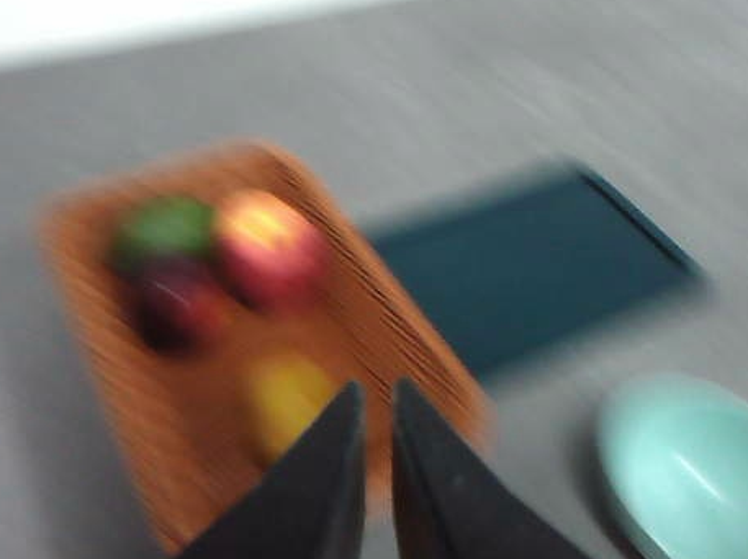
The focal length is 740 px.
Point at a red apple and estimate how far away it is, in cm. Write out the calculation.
Location: (270, 247)
Opposite edges: (216, 218), (318, 286)
Apparent span = √((318 - 216)² + (286 - 218)²) = 123 px
Actual span ≈ 9.2 cm
Distance = focal length × actual span / apparent span = 740 × 9.2 / 123 = 55.3 cm
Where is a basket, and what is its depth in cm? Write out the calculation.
Location: (175, 407)
Opposite edges: (103, 399), (400, 286)
Apparent span = √((400 - 103)² + (399 - 286)²) = 318 px
Actual span ≈ 19.8 cm
Distance = focal length × actual span / apparent span = 740 × 19.8 / 318 = 46.1 cm
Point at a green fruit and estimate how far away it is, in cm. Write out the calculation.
Location: (167, 224)
Opposite edges: (114, 245), (211, 218)
Apparent span = √((211 - 114)² + (245 - 218)²) = 101 px
Actual span ≈ 7.0 cm
Distance = focal length × actual span / apparent span = 740 × 7.0 / 101 = 51.3 cm
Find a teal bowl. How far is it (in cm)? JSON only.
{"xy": [720, 502], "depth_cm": 46.3}
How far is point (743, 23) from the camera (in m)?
0.958
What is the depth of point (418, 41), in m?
0.869
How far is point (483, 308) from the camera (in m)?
0.576
